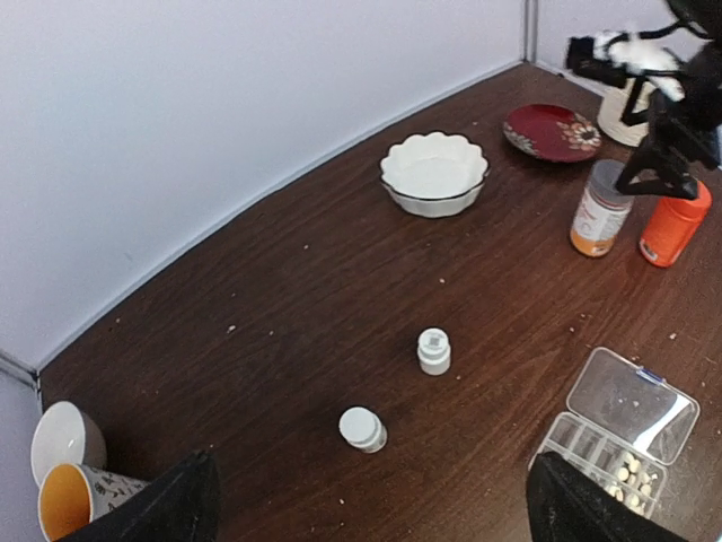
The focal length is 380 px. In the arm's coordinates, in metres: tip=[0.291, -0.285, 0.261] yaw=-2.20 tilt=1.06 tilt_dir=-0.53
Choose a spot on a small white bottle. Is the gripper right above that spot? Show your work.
Small white bottle: pixel (362, 428)
Going straight down, the gripper lands at: (421, 508)
Offset right in the picture ≈ -0.042 m
Offset up in the picture ≈ 0.063 m
Picture right, in the arm's axes = (cos(yaw), sin(yaw)) = (cos(-2.20), sin(-2.20)) = (-0.589, -0.808)
Picture up, in the arm's axes = (-sin(yaw), cos(yaw)) = (0.808, -0.589)
Move = offset right × picture right + offset up × picture up = -0.042 × (-0.589, -0.808) + 0.063 × (0.808, -0.589) = (0.076, -0.003) m
New position = tip + move = (0.291, -0.285) + (0.076, -0.003) = (0.367, -0.288) m
Distance to move = √(0.076² + (-0.003)²) = 0.076 m
Lined up (within 0.02 m)? 0.076 ≥ 0.02, so no
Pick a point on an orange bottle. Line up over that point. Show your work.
Orange bottle: pixel (675, 220)
Going straight down, the gripper lands at: (421, 508)
Offset right in the picture ≈ 0.293 m
Offset up in the picture ≈ 0.226 m
Picture right, in the arm's axes = (cos(yaw), sin(yaw)) = (cos(-2.20), sin(-2.20)) = (-0.589, -0.808)
Picture up, in the arm's axes = (-sin(yaw), cos(yaw)) = (0.808, -0.589)
Move = offset right × picture right + offset up × picture up = 0.293 × (-0.589, -0.808) + 0.226 × (0.808, -0.589) = (0.010, -0.370) m
New position = tip + move = (0.291, -0.285) + (0.010, -0.370) = (0.301, -0.655) m
Distance to move = √(0.010² + (-0.370)²) = 0.370 m
Lined up before moving (within 0.02 m)? 0.370 ≥ 0.02, so no
